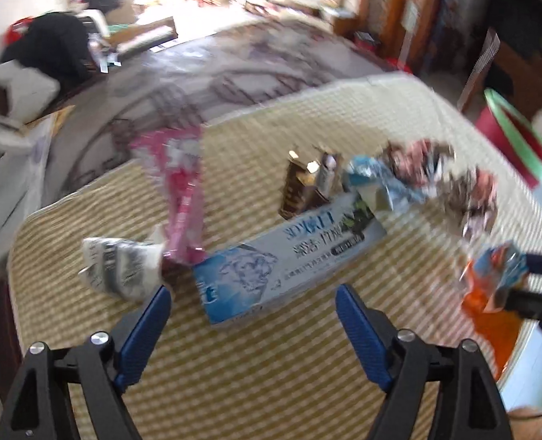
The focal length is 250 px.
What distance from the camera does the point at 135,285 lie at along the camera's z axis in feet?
0.467

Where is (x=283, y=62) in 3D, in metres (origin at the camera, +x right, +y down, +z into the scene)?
(0.026, -0.284, 0.377)

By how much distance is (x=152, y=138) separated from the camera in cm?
20.2

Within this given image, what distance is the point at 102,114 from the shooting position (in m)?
0.316

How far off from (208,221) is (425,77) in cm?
277.8

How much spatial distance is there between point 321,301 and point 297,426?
0.347 ft

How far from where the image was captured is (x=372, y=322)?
84 millimetres

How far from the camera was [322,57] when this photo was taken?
1.303 feet

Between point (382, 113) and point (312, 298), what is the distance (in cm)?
27.9

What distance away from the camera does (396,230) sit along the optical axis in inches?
8.62

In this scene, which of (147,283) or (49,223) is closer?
(147,283)

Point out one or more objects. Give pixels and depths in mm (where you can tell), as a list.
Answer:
- patterned paper cup (120, 267): 145 mm
- brown carton (299, 187)
- blue toothpaste box (288, 259): 167 mm
- pink wrapper (179, 187): 198 mm

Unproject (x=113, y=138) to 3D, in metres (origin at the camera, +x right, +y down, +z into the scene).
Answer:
(-0.221, -0.118, 0.284)

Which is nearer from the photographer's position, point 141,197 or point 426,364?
point 426,364

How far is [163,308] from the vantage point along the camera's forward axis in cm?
10.1

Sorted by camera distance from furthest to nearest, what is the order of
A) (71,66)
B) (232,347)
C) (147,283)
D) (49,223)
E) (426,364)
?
(71,66)
(49,223)
(232,347)
(147,283)
(426,364)

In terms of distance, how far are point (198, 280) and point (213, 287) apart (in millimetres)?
11

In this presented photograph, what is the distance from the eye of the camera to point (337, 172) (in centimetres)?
21.0
